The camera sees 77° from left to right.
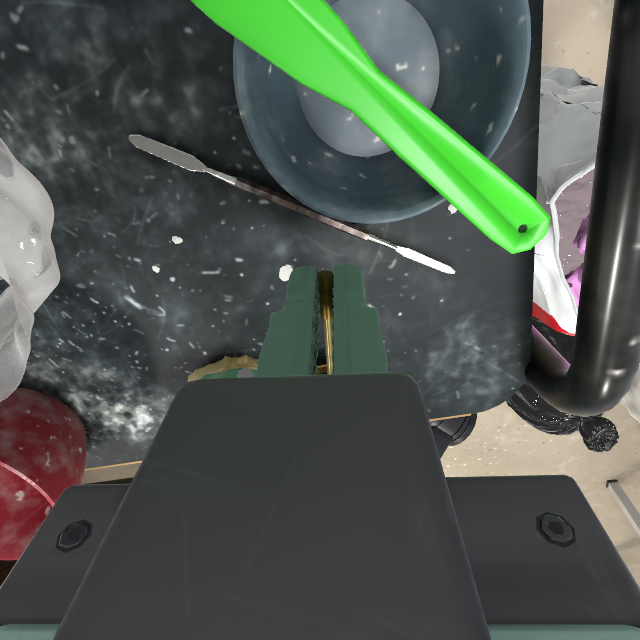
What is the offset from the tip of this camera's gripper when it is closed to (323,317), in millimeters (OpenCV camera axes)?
(-1, 14, -7)

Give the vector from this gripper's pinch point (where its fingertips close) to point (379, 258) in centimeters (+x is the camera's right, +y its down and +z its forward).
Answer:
(3.2, -2.0, 6.4)

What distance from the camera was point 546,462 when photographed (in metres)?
1.46

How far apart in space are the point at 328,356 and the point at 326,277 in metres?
0.04

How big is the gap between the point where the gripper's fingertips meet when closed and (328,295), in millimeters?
13

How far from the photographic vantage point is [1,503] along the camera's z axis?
0.996ft

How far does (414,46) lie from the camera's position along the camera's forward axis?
0.576 feet

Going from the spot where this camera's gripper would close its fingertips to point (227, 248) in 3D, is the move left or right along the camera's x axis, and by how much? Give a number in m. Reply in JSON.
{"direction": "left", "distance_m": 0.056}

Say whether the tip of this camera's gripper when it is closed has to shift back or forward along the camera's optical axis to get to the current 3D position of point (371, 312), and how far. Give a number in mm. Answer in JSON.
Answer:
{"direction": "back", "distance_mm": 41}

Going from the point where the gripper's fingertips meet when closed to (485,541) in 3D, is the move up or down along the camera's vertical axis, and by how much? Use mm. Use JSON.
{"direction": "down", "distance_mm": 45}

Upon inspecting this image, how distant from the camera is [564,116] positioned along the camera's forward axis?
505 millimetres

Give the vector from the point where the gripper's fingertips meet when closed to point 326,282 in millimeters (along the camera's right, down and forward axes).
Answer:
(0, 1, -15)

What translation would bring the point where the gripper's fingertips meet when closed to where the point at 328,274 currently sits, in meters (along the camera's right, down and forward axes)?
(0.000, -0.002, -0.014)

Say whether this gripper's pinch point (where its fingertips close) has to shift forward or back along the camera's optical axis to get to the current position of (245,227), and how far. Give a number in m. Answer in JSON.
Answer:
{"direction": "forward", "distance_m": 0.057}

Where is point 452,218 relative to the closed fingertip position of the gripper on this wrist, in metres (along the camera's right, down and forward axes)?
(0.070, -0.040, 0.050)

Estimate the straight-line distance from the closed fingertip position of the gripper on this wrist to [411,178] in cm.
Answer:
6.2

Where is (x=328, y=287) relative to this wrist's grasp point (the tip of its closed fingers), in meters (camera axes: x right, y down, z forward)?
(0.000, 0.003, -0.013)

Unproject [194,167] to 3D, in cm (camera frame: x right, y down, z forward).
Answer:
(-6.5, -7.8, 20.6)
